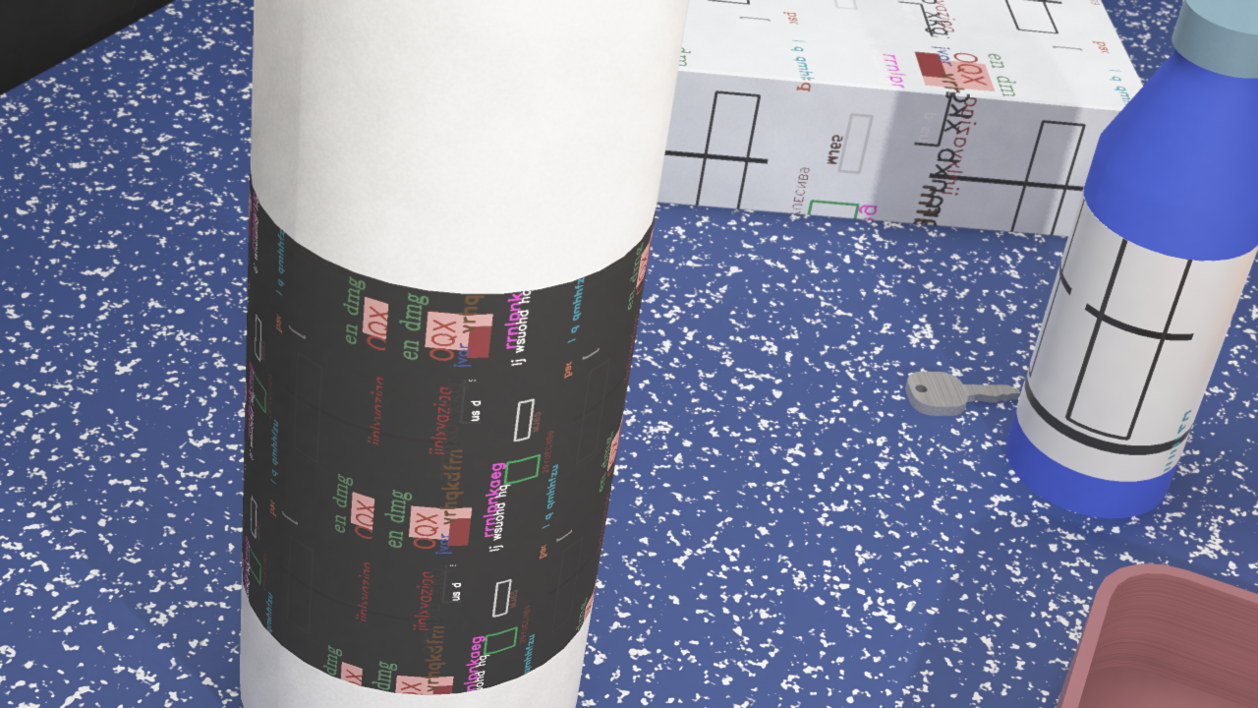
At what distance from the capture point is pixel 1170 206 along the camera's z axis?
56.5 centimetres

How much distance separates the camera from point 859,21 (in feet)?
2.48

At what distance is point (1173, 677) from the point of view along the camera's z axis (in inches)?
22.44

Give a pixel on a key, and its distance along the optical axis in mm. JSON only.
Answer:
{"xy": [950, 393], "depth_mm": 664}

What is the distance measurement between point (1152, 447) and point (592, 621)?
0.18 metres

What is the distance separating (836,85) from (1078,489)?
0.572ft

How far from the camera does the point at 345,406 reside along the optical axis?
43.4 cm

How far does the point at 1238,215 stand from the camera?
566 mm

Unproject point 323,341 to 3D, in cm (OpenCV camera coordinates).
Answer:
(-6.3, -0.3, 42.7)

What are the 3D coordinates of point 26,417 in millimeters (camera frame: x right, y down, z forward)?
(-177, 19, 603)

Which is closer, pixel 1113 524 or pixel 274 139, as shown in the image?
pixel 274 139

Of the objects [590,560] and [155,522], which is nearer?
[590,560]

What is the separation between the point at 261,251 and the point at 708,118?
311mm

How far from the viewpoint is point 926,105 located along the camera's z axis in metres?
0.72

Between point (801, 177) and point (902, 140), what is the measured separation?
0.04 metres

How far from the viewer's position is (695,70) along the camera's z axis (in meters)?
0.71

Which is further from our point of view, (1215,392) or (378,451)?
(1215,392)

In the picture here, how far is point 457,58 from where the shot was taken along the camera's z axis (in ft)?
1.25
